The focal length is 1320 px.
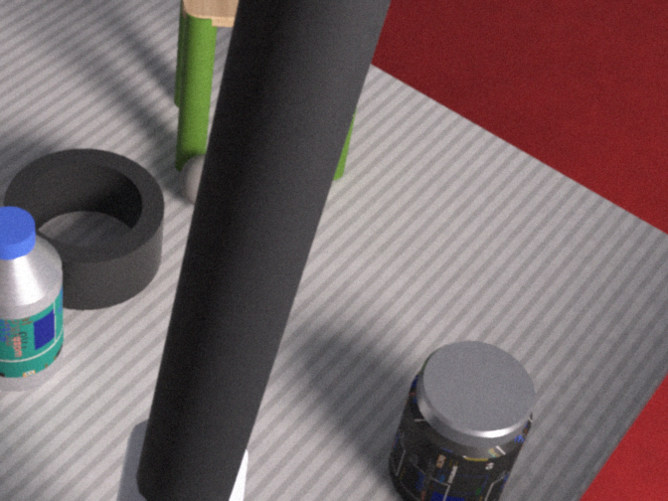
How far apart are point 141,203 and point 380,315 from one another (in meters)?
0.181

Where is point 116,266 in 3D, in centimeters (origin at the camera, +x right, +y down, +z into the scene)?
(-14.1, 1.1, 85.8)

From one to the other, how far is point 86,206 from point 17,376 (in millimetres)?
162

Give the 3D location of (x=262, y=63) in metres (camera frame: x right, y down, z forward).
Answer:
(-0.022, -0.057, 0.404)

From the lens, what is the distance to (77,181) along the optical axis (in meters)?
0.916

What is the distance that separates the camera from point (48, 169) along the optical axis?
895mm

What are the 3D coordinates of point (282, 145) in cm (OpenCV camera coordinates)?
(-1.6, -3.4, 42.5)

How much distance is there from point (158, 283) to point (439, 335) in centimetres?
19.6

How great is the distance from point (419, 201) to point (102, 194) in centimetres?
23.6

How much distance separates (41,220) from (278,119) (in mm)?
537

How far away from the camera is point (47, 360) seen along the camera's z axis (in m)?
0.823

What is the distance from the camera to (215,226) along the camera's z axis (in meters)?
0.462

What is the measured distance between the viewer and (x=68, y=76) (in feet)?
3.382

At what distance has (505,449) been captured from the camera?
2.481 ft

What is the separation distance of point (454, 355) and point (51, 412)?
10.05 inches

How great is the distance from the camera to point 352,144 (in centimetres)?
102.4

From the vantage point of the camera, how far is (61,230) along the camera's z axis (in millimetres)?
925

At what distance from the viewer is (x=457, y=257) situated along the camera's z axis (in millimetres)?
959
